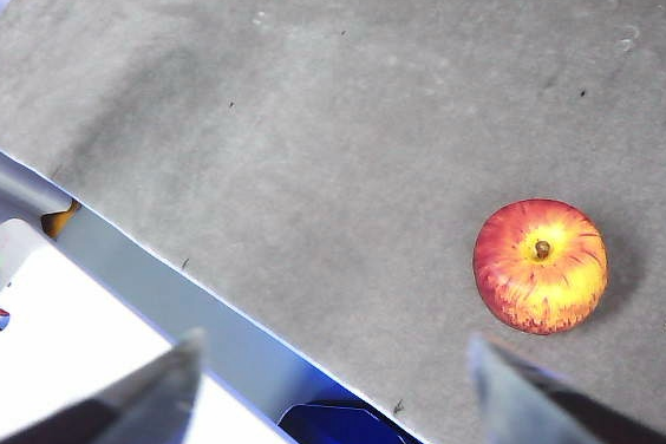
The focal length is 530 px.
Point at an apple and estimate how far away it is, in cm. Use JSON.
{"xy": [539, 259], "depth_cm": 27.9}
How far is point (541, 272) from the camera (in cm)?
27.3
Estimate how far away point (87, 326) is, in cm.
45.7
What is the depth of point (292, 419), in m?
1.077
